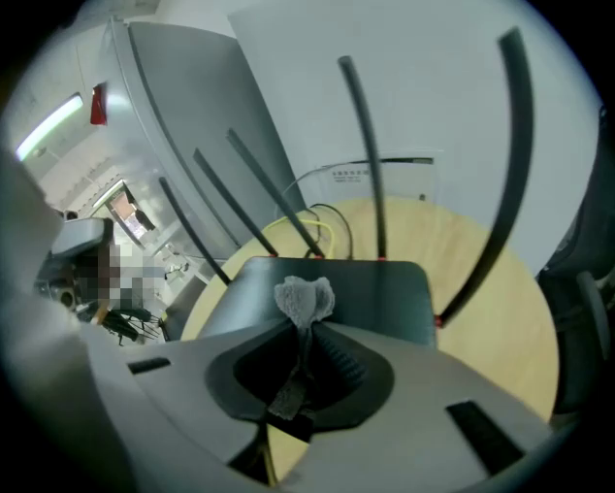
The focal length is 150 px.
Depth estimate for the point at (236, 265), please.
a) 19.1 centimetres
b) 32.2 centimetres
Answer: b) 32.2 centimetres
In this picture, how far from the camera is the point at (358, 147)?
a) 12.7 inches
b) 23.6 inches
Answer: a) 12.7 inches
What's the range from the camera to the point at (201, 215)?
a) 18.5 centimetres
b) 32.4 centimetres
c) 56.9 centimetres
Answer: b) 32.4 centimetres
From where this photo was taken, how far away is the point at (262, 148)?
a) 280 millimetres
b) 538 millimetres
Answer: b) 538 millimetres
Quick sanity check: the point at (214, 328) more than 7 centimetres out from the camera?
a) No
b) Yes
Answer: b) Yes
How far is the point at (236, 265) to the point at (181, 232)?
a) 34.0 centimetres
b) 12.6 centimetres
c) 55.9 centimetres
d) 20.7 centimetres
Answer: a) 34.0 centimetres
